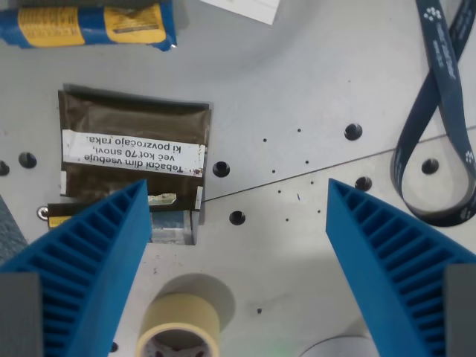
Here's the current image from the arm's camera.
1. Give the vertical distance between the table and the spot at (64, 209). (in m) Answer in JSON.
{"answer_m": 0.022}
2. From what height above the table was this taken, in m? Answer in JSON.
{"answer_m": 0.437}
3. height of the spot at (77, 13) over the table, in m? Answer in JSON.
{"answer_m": 0.029}
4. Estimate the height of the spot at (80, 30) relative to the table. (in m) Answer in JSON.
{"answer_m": 0.033}
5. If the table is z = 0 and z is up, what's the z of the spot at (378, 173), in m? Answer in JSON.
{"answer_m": 0.000}
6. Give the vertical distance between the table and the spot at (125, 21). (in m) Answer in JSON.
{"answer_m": 0.031}
